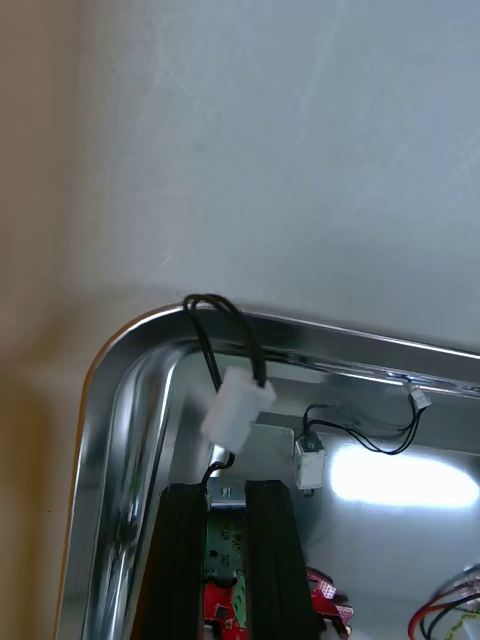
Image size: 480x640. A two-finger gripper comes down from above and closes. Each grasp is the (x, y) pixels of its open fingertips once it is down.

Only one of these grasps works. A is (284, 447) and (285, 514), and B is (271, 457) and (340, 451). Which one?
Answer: B

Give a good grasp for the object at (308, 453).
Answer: [[269, 456], [342, 452]]

